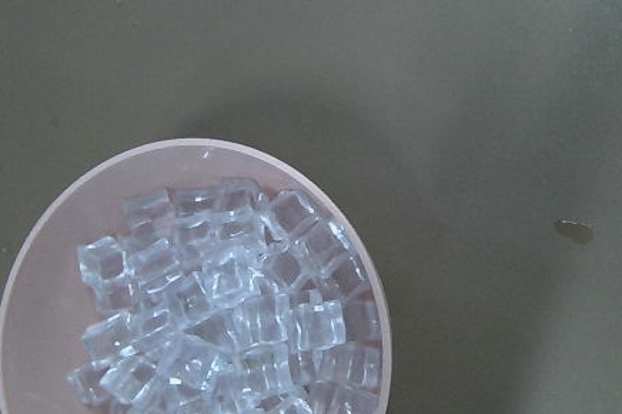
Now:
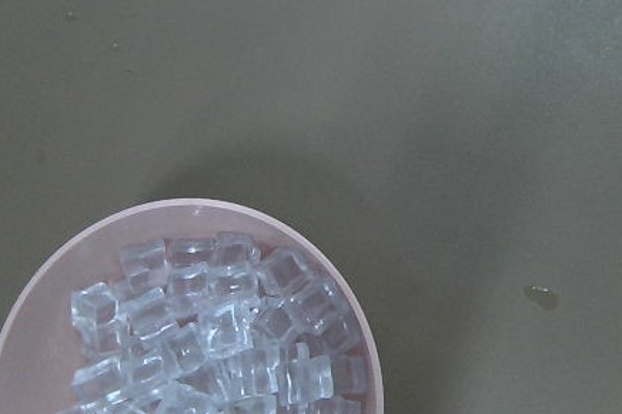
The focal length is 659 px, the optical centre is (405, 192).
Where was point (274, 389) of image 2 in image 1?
[284, 336]
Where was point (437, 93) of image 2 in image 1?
[449, 19]
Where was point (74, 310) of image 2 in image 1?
[82, 265]
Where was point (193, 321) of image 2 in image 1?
[197, 270]
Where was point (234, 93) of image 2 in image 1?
[239, 38]
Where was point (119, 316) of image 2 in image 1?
[128, 270]
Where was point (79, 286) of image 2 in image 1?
[85, 240]
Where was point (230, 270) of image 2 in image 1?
[233, 216]
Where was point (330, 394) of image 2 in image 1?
[343, 341]
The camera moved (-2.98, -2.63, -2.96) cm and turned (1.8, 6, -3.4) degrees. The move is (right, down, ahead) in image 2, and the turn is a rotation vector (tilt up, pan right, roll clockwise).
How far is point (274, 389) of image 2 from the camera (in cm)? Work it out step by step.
Match in image 1: (284, 336)
Lens distortion: small
With the camera's turn undone = (284, 336) rotated by (-1.8, -6, 3.4) degrees = (200, 352)
Parallax in x = 200 - 274 = -74 px
Pixels from centre = 200 - 405 = -205 px
Depth = (focal length * move right - pixels from centre * move ahead) / parallax = (659 * (-2.98) - (-205) * (-2.96)) / (-74) = (-1963.82 - 606.8) / (-74) = -2570.62 / (-74) = 34.7 cm
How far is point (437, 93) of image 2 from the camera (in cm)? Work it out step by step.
Match in image 1: (449, 19)
Lens distortion: small
With the camera's turn undone = (449, 19) rotated by (-1.8, -6, 3.4) degrees = (389, 42)
Parallax in y = 42 - 93 = -51 px
Pixels from centre = 42 - 192 = -150 px
Depth = (focal length * move down - pixels from centre * move ahead) / parallax = (659 * (-2.63) - (-150) * (-2.96)) / (-51) = (-1733.17 - 444) / (-51) = -2177.17 / (-51) = 42.7 cm
